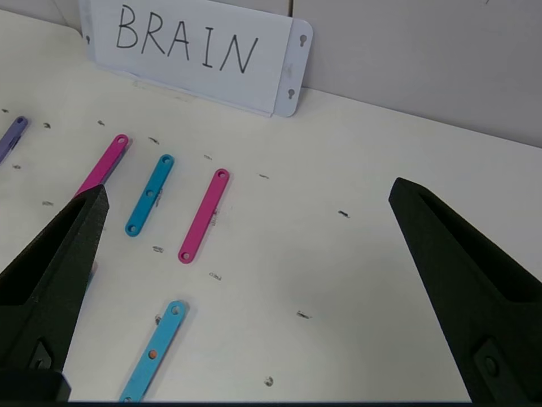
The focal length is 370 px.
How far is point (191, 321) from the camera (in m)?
0.401
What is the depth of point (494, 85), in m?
0.398
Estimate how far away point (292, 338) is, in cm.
38.1
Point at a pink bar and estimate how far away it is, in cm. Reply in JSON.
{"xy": [196, 232], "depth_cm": 43.6}
